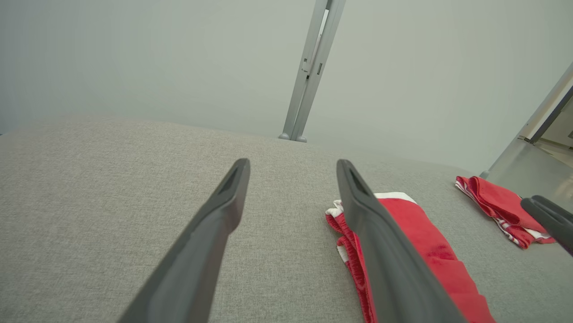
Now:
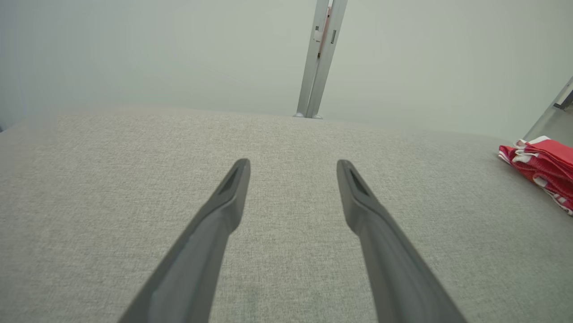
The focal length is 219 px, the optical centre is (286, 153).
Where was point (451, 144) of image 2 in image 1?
[415, 172]
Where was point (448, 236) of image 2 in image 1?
hidden
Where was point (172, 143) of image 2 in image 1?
[167, 157]
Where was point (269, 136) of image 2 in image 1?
[254, 155]
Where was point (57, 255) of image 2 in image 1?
[63, 249]
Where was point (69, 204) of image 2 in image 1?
[74, 205]
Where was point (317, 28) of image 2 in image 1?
[305, 60]
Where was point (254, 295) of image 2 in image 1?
[230, 289]
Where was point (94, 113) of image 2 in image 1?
[95, 123]
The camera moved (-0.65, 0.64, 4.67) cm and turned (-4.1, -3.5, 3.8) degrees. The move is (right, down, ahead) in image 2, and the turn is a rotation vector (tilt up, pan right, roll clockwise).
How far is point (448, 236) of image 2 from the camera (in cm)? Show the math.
Same point in image 1: hidden, so can't triangulate
Estimated depth ≈ 23.1 cm
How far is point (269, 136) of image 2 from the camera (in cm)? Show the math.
Same point in image 1: (254, 155)
Lens distortion: small
Without the rotation = (254, 155) rotated by (4.1, 3.5, -3.8) degrees = (267, 141)
Shift in y = 141 − 136 = 5 px, too small to triangulate
Estimated depth ≈ 33.9 cm
